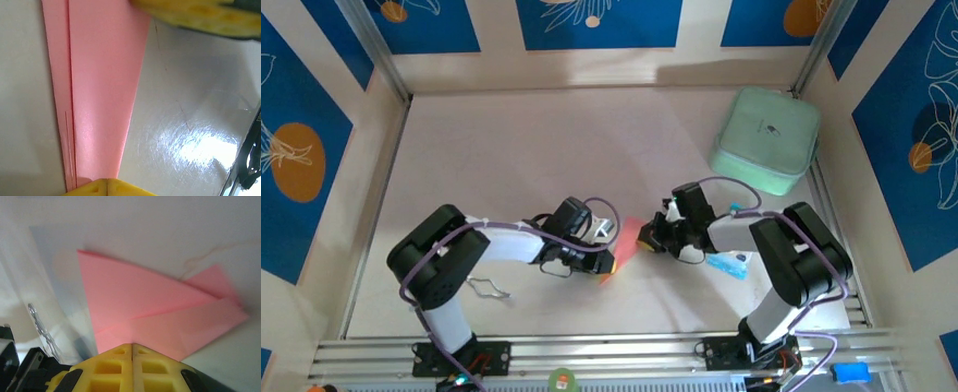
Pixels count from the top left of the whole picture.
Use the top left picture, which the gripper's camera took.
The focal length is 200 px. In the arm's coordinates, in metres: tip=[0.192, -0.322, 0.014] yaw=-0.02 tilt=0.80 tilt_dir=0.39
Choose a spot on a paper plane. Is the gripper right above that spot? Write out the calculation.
Paper plane: at (101, 82)
Going straight down, the gripper lands at: (104, 188)
Error right in the picture: about -0.002 m
Error up in the picture: about 0.048 m
Picture right, in the arm's axes = (cos(yaw), sin(yaw)) = (cos(-0.02), sin(-0.02)) = (1.000, -0.020)
Picture up, in the arm's axes = (-sin(yaw), cos(yaw)) = (0.020, 1.000)
Move = error right * picture right + error up * picture up = -0.002 * (1.000, -0.020) + 0.048 * (0.020, 1.000) = (-0.001, 0.048) m
Goal = tip + move = (0.192, -0.322) + (-0.001, 0.048) = (0.191, -0.274) m
Length of the move = sqrt((-0.001)^2 + 0.048^2) = 0.048 m
Lined up (within 0.02 m)? 0.048 >= 0.02, so no
